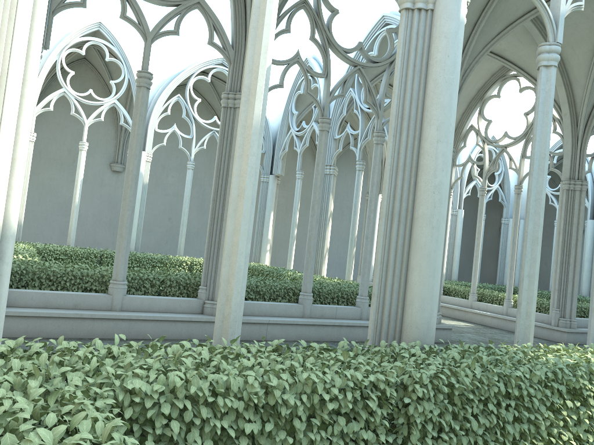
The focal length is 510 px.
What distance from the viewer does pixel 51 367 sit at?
2.50 metres

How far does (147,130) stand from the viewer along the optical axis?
53.5ft

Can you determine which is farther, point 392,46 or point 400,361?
point 392,46

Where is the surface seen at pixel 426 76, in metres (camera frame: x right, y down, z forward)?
(1.14, -1.28, 4.52)

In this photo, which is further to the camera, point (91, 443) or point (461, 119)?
point (461, 119)

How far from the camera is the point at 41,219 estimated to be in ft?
61.2

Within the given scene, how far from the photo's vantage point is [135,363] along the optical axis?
278cm

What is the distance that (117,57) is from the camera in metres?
16.9

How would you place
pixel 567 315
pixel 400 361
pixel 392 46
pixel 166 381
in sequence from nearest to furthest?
1. pixel 166 381
2. pixel 400 361
3. pixel 392 46
4. pixel 567 315

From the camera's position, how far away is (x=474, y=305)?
1542 cm

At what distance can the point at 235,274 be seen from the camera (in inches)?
148

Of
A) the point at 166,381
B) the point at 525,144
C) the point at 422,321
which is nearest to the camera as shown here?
the point at 166,381

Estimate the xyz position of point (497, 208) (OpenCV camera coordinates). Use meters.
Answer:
(11.74, -0.80, 30.06)

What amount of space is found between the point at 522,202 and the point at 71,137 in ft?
65.6

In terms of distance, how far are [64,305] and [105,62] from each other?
1337 centimetres

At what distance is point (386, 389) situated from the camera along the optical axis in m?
3.09

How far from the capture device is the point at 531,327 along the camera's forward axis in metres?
5.33

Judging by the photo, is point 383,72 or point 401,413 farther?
point 383,72

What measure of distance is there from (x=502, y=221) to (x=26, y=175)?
65.2 ft

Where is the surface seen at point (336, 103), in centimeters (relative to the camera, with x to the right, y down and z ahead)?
(112, -341, 1470)

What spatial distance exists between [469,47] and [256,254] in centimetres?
1017

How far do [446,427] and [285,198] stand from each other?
20.2 m

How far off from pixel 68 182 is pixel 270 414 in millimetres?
18419
